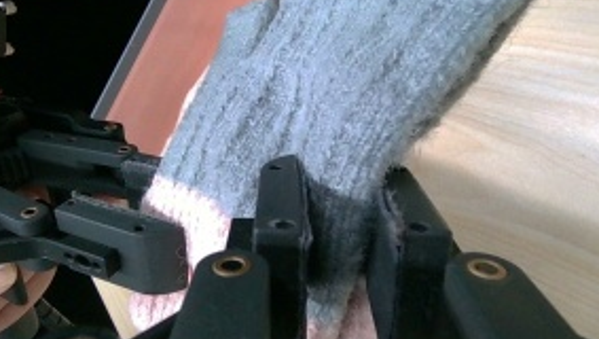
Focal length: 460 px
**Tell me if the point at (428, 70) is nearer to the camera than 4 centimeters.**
No.

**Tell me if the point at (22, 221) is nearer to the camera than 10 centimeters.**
No.

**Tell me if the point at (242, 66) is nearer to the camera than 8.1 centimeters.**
No.

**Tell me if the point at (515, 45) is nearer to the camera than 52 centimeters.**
Yes.

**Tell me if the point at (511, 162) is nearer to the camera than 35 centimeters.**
Yes.

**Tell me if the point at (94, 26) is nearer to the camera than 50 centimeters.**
No.

